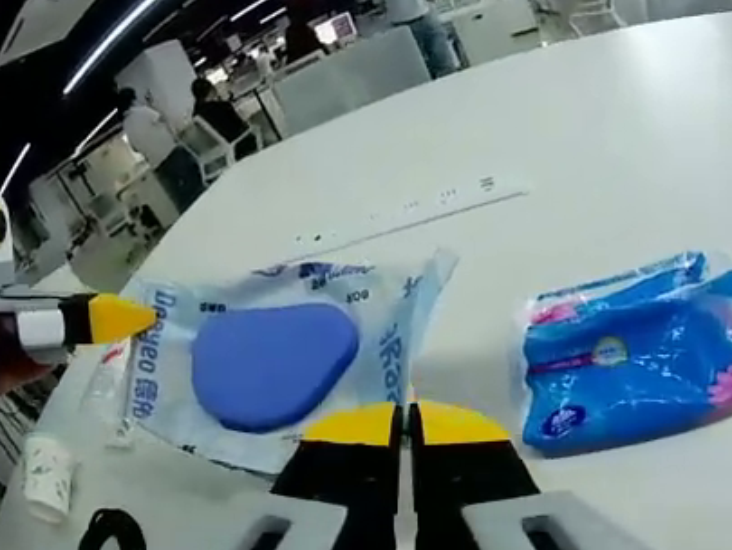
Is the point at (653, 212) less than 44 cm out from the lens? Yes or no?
Yes
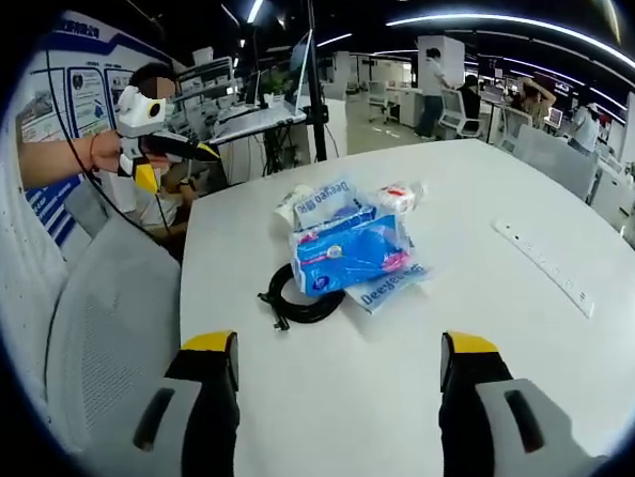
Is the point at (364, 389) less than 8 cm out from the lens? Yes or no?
No
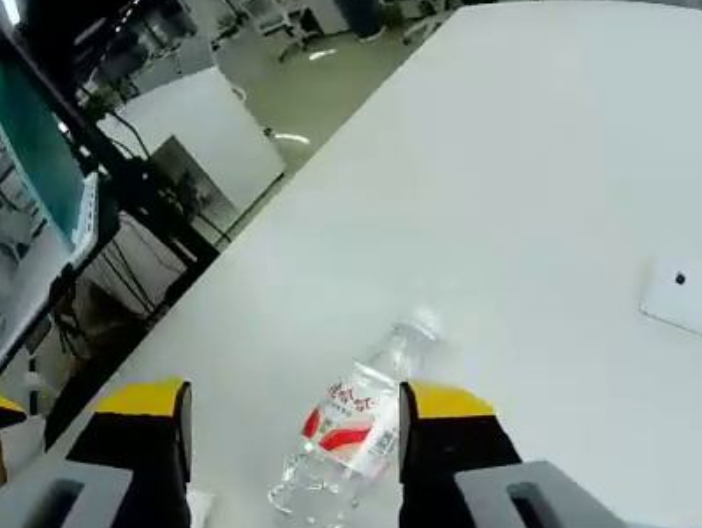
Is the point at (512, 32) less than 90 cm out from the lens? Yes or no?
Yes
